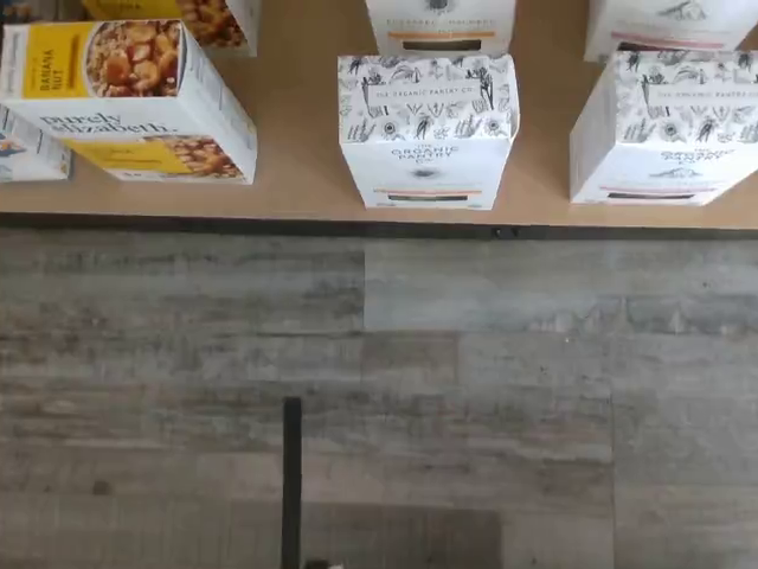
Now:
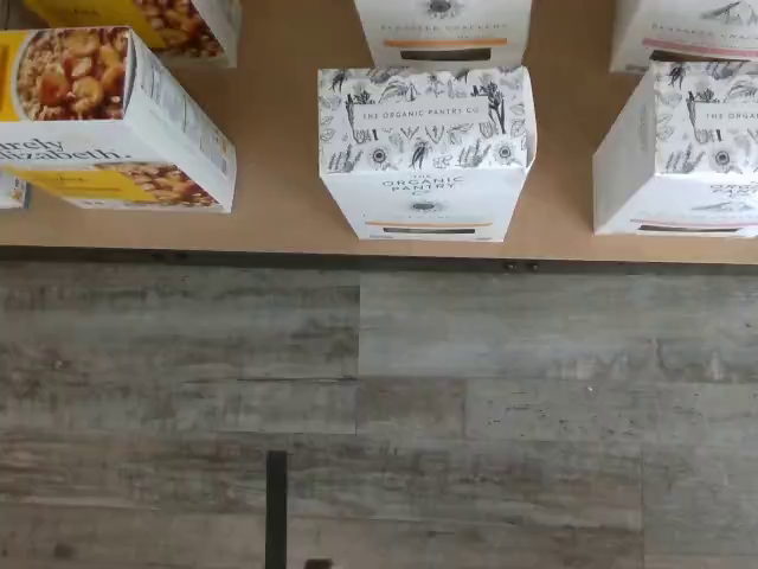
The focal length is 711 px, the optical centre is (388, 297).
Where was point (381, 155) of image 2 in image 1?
[391, 128]
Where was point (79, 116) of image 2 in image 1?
[140, 94]
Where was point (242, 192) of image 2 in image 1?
[262, 167]
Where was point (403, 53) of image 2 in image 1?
[405, 44]
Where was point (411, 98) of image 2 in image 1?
[416, 80]
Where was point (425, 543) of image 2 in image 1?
[423, 475]
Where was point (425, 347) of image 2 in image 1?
[423, 306]
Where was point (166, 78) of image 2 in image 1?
[207, 64]
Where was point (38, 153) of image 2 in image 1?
[98, 126]
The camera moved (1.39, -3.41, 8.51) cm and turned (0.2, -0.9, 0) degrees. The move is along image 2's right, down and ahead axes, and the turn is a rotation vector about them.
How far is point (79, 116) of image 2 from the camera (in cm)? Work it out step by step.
Match in image 1: (140, 94)
Lens distortion: small
Without the rotation = (140, 94) rotated by (-0.2, 0.9, 0) degrees = (153, 98)
Shift in x = 153 - 79 = 74 px
Pixels from centre = 153 - 388 = -235 px
Depth = (focal length * move right - pixels from centre * move ahead) / shift = (711 * 1.39 - (-235) * 8.51) / 74 = (988.29 - (-1999.85)) / 74 = 2988.14 / 74 = 40.4 cm
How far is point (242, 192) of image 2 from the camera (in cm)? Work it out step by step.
Match in image 1: (262, 167)
Lens distortion: small
Without the rotation = (262, 167) rotated by (-0.2, 0.9, 0) degrees = (274, 170)
Shift in x = 274 - 242 = 32 px
Pixels from centre = 274 - 388 = -114 px
Depth = (focal length * move right - pixels from centre * move ahead) / shift = (711 * 1.39 - (-114) * 8.51) / 32 = (988.29 - (-970.14)) / 32 = 1958.43 / 32 = 61.2 cm
